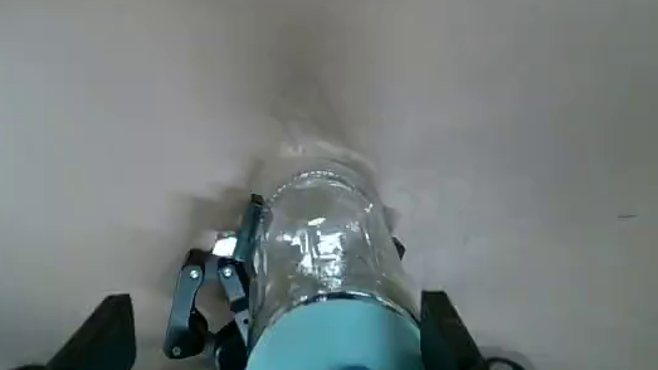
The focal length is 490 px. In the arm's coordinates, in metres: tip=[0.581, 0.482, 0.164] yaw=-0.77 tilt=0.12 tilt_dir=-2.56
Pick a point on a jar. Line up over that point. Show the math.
Jar: pixel (318, 244)
Spot straight below the gripper: (300, 156)
Offset right in the picture ≈ 0.012 m
Offset up in the picture ≈ -0.004 m
Picture right, in the arm's axes = (cos(yaw), sin(yaw)) = (cos(-0.77), sin(-0.77)) = (0.718, -0.696)
Picture up, in the arm's axes = (-sin(yaw), cos(yaw)) = (0.696, 0.718)
Move = offset right × picture right + offset up × picture up = 0.012 × (0.718, -0.696) + (-0.004) × (0.696, 0.718) = (0.006, -0.011) m
Target = tip + move = (0.581, 0.482) + (0.006, -0.011) = (0.587, 0.471) m
Length of the move = √(0.006² + (-0.011)²) = 0.013 m
Lined up to begin with (within 0.02 m)? 0.013 < 0.02, so yes
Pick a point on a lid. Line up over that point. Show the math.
Lid: pixel (331, 365)
Spot straight below the gripper: (300, 156)
Offset right in the picture ≈ 0.016 m
Offset up in the picture ≈ -0.008 m
Picture right, in the arm's axes = (cos(yaw), sin(yaw)) = (cos(-0.77), sin(-0.77)) = (0.718, -0.696)
Picture up, in the arm's axes = (-sin(yaw), cos(yaw)) = (0.696, 0.718)
Move = offset right × picture right + offset up × picture up = 0.016 × (0.718, -0.696) + (-0.008) × (0.696, 0.718) = (0.006, -0.017) m
Target = tip + move = (0.581, 0.482) + (0.006, -0.017) = (0.587, 0.465) m
Length of the move = √(0.006² + (-0.017)²) = 0.018 m
Lined up to begin with (within 0.02 m)? 0.018 < 0.02, so yes
